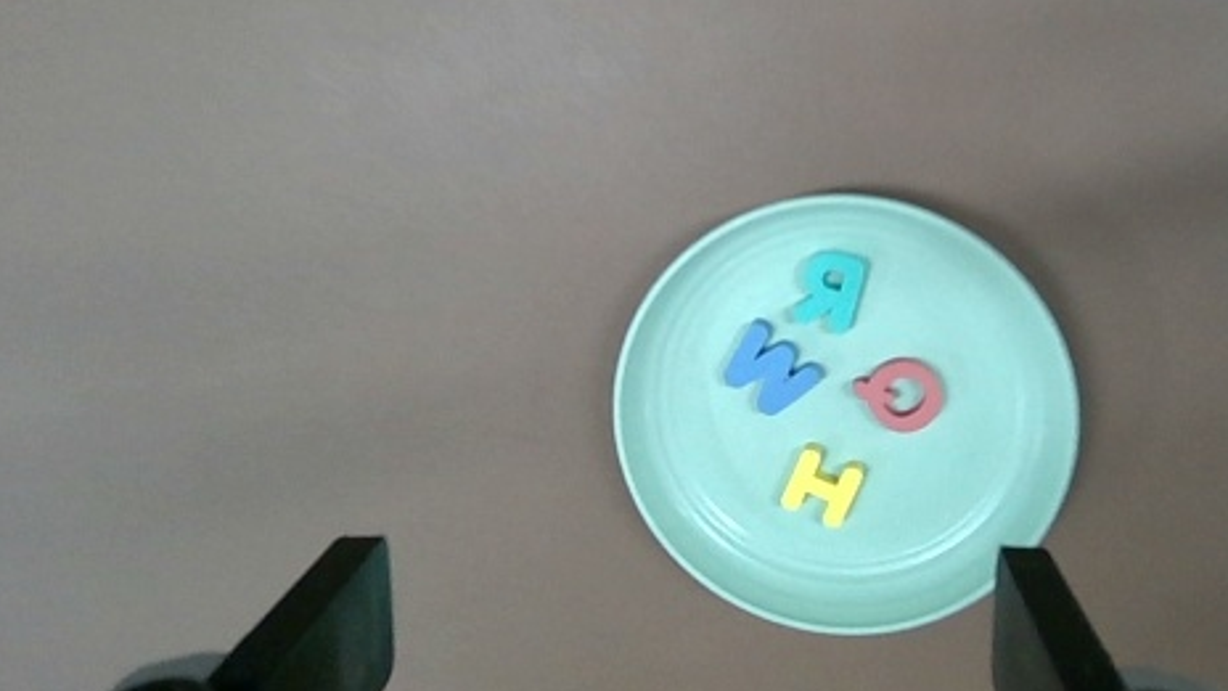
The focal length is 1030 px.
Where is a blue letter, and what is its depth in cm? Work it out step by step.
Position in the image: (760, 358)
Edge pixels: (738, 345), (797, 395)
Size in pixels = √((797 - 738)² + (395 - 345)²) = 77 px
Physical size ≈ 3.4 cm
Distance = focal length · physical size / size in pixels = 1030 · 3.4 / 77 = 45.5 cm
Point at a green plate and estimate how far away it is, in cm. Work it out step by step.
Position in the image: (959, 483)
Edge pixels: (615, 414), (1078, 414)
Size in pixels = 1078 - 615 = 463 px
Physical size ≈ 20.0 cm
Distance = focal length · physical size / size in pixels = 1030 · 20.0 / 463 = 44.5 cm
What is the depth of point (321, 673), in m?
0.126
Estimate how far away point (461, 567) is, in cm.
50.7
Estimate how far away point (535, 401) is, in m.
0.486
